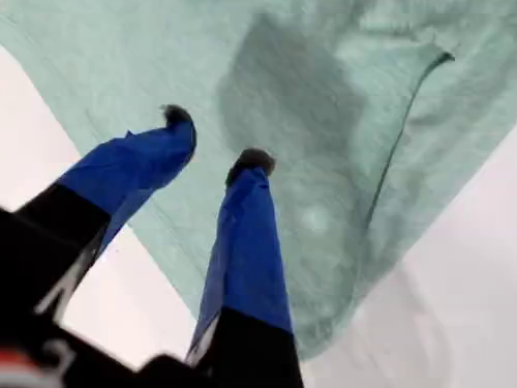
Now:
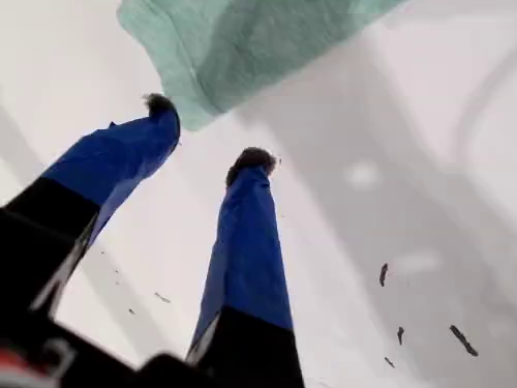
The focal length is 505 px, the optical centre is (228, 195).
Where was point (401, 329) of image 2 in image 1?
hidden
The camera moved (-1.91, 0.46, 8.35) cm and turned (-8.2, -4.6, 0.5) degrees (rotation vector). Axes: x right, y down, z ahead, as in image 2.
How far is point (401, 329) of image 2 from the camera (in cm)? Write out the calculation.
In image 1: hidden, so can't triangulate
Depth ≈ 22.0 cm
